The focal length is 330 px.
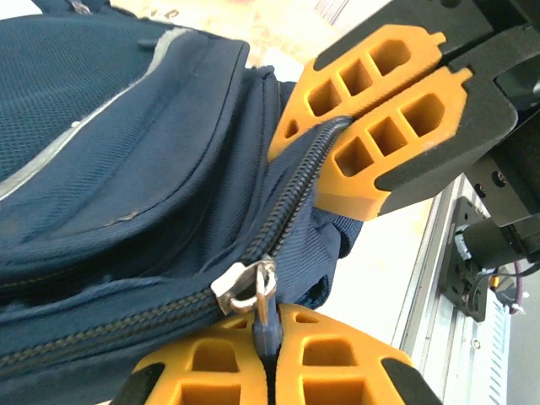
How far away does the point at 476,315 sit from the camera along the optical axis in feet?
1.303

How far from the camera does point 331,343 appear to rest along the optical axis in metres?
0.071

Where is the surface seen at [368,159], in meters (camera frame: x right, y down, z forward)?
(0.028, -0.012, 0.093)

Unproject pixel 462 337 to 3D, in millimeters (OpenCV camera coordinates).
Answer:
(226, 157, 379)

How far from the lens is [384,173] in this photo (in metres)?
0.091

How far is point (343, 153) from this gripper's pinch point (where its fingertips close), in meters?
0.052

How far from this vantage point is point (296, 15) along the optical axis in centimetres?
56.8

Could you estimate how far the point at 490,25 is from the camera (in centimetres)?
8.3

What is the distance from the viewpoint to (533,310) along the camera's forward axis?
46.6 cm

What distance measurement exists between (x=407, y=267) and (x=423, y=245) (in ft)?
0.179

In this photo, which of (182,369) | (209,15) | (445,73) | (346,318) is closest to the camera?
(182,369)

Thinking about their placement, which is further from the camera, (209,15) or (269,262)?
(209,15)

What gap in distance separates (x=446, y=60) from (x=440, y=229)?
0.417 metres

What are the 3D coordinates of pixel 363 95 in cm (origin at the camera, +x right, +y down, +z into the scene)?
(2.6, -2.9, 9.1)

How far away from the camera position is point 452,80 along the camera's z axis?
0.272 ft

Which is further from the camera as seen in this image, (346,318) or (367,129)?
(346,318)

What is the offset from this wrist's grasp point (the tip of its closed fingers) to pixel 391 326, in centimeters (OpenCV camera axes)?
(12.5, 9.3, 24.5)

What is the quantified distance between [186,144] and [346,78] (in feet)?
0.175

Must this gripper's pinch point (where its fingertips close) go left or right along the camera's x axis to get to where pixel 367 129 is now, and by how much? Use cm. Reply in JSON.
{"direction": "right", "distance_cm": 2.5}

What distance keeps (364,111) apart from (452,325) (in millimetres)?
385

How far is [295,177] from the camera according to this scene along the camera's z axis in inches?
3.35

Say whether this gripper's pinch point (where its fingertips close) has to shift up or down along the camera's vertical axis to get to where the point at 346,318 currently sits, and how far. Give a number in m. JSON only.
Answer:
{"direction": "down", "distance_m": 0.077}

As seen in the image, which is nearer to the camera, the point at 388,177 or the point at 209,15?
the point at 388,177

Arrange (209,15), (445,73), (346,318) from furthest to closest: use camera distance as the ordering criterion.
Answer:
(209,15), (346,318), (445,73)

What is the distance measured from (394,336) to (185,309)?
0.326 m

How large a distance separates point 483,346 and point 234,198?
16.84 inches

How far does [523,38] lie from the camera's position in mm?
80
